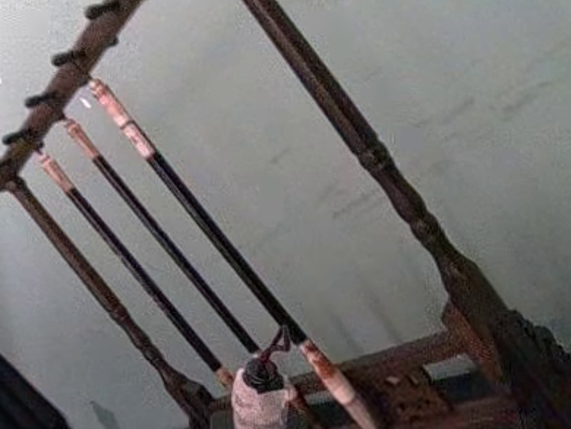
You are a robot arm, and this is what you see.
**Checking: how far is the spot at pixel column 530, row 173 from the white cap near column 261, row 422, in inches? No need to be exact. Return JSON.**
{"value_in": 11}

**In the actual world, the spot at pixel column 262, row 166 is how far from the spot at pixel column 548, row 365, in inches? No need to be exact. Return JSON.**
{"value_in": 10}

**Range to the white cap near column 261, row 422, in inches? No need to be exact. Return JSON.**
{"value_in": 5}

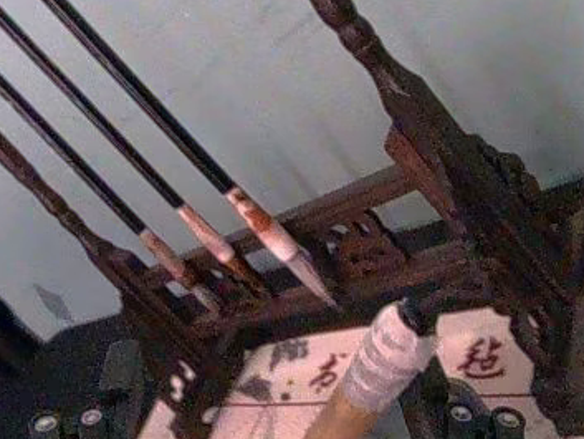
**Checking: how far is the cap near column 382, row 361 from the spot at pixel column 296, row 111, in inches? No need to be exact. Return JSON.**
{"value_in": 12}

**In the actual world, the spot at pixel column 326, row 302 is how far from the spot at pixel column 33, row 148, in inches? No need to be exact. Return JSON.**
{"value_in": 17}

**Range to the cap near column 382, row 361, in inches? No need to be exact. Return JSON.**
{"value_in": 6}

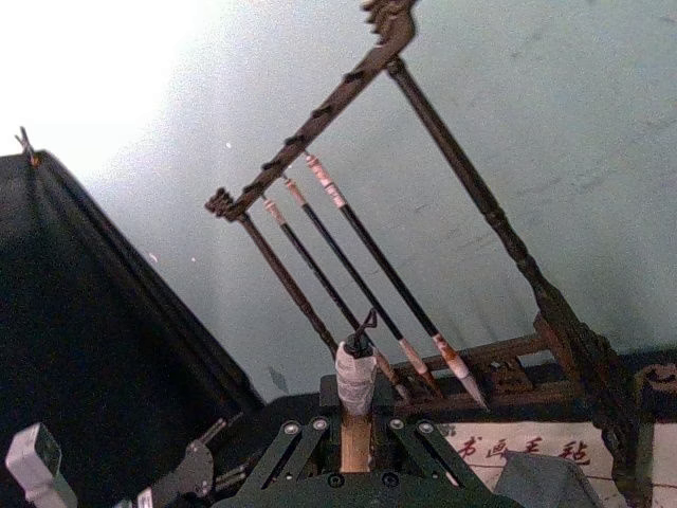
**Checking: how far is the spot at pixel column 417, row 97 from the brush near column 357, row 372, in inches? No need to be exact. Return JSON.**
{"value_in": 8}

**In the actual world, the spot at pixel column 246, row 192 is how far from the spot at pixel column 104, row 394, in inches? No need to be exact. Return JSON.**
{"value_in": 31}

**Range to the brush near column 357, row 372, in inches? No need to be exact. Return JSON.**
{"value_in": 5}

